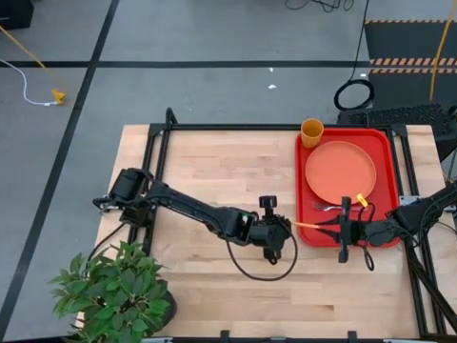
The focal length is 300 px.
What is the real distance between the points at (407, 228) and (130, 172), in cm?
68.7
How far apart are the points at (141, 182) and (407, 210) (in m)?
0.66
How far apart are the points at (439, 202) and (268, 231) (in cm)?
42.2
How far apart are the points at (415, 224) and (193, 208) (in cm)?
55.0
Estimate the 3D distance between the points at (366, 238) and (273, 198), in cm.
26.9
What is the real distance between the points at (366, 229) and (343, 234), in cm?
7.5
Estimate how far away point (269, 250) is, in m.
0.86
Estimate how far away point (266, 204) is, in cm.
86.3
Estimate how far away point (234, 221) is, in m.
0.73
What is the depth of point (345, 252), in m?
0.81
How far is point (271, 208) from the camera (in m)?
0.85
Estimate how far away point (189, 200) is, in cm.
69.5
